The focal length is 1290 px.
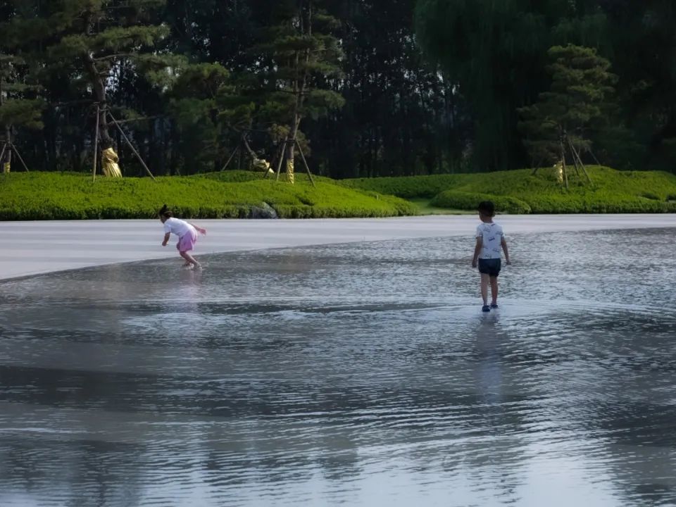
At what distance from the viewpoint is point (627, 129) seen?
50245mm

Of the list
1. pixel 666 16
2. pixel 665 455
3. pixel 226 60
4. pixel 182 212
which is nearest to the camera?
pixel 665 455

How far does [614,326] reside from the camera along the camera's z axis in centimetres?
1134

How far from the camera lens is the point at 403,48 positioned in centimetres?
6304

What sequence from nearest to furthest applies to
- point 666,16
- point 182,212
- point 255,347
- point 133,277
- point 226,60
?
point 255,347
point 133,277
point 182,212
point 666,16
point 226,60

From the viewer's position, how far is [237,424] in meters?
7.06

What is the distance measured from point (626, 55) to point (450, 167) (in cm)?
2049

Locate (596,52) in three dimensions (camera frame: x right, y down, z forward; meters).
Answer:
(9.24, -7.18, 45.95)

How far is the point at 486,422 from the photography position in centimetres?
711

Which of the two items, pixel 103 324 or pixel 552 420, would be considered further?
pixel 103 324

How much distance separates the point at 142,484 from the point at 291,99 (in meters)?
38.9

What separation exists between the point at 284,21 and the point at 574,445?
4027 cm

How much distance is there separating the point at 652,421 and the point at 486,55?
41136 millimetres

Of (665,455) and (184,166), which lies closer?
(665,455)

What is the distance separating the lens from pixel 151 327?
11362mm

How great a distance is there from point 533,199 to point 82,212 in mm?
14565

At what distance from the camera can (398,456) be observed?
627 cm

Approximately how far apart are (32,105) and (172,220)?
24.4 m

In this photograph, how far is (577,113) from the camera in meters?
43.0

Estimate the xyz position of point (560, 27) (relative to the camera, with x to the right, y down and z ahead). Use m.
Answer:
(7.89, -8.01, 45.70)

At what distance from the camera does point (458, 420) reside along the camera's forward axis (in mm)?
7191

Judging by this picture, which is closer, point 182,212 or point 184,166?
point 182,212

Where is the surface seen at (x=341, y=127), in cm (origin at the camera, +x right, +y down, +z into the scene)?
(15, -610, 6256)
